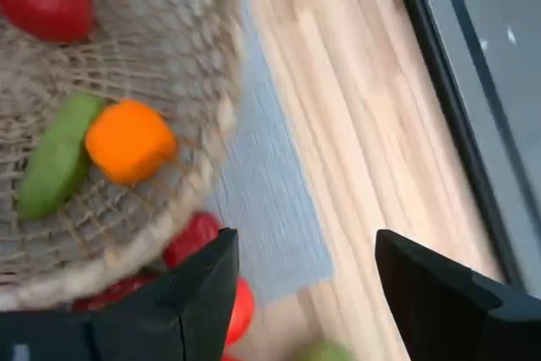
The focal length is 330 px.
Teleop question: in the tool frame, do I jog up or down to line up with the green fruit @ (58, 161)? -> Down.
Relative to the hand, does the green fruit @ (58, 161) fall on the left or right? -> Left.
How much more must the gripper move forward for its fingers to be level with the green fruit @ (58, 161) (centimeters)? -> 18.0 cm.
